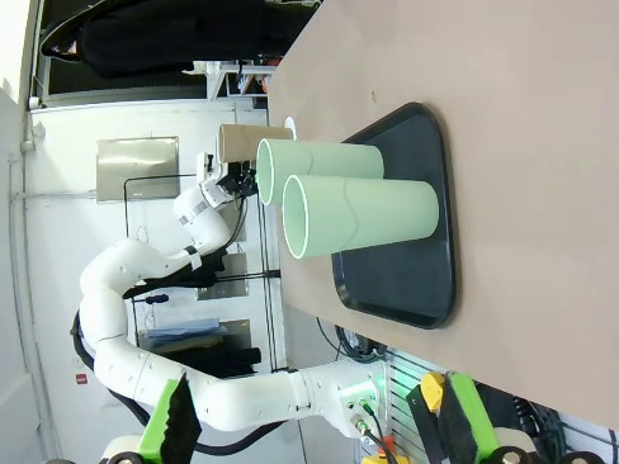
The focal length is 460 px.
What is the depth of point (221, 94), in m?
3.764
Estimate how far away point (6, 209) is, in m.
3.346
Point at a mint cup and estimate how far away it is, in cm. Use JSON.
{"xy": [332, 213], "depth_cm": 44.5}
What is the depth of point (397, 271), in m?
0.595
